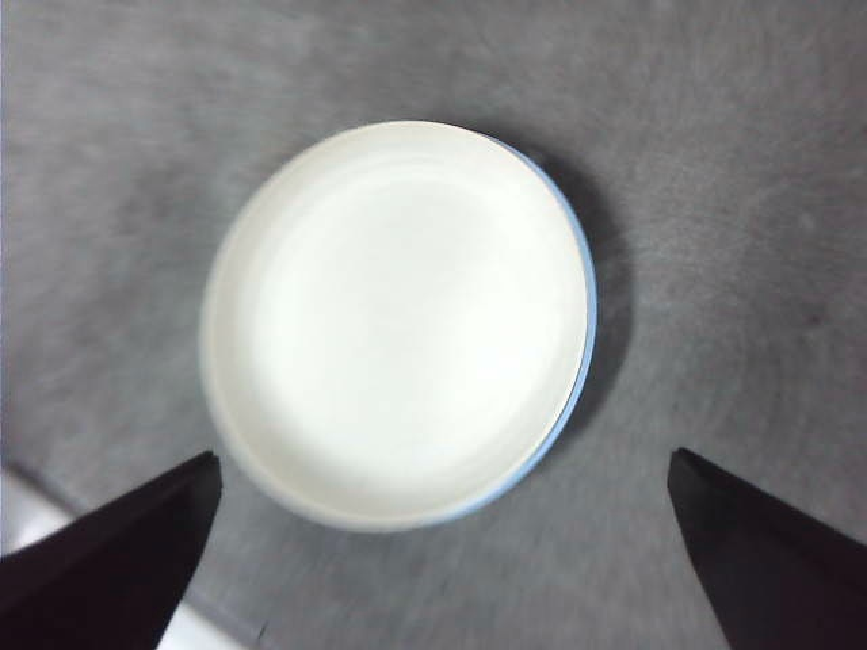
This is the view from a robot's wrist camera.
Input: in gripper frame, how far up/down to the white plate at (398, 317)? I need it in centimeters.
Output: Down 4.1cm.
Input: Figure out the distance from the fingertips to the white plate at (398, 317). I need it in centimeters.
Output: ~20.0cm.
